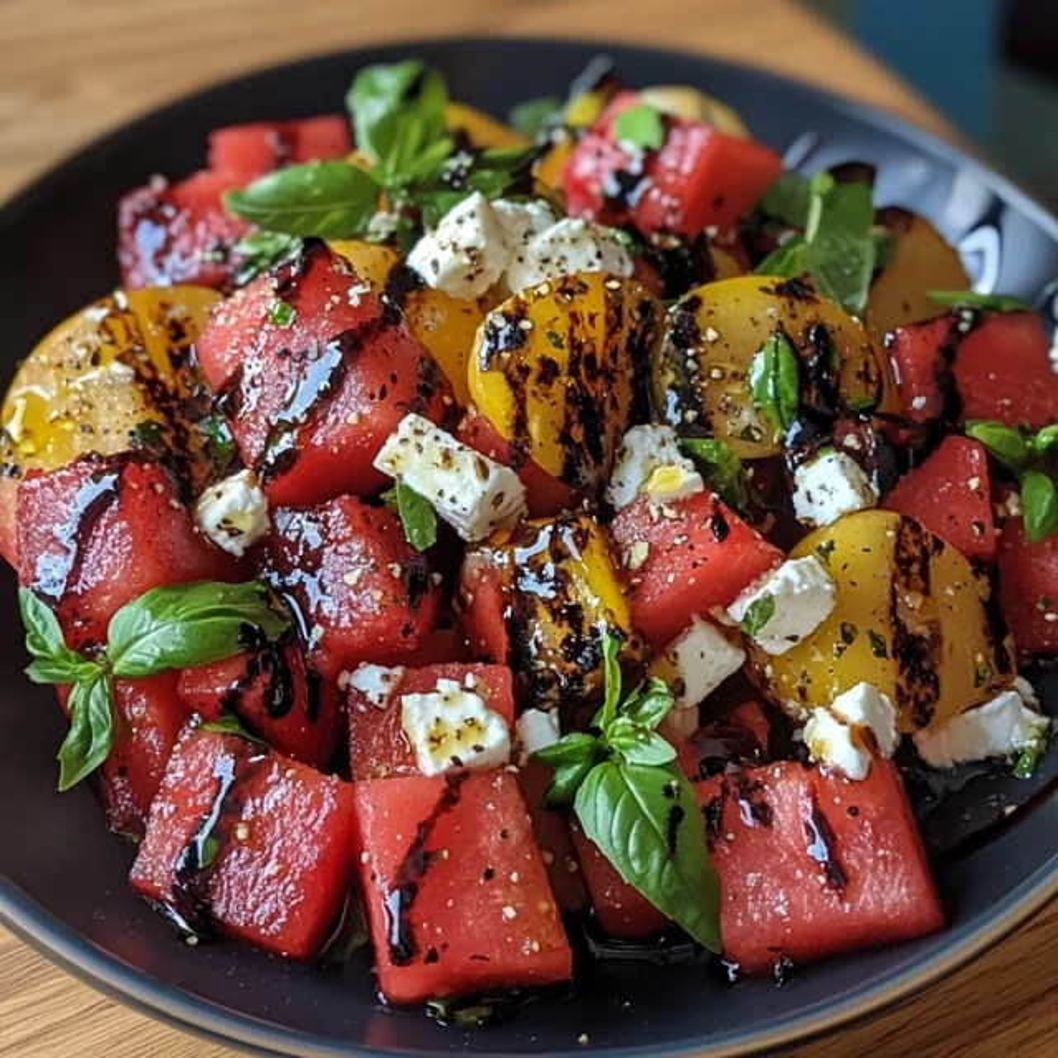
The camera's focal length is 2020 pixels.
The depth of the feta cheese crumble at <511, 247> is 32.4 cm.
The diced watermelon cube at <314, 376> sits 30.3 cm from the camera.
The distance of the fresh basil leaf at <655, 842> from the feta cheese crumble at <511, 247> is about 10.3 cm.
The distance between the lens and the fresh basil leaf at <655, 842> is 27.4 cm.
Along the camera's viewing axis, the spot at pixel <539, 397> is 30.2 cm out.
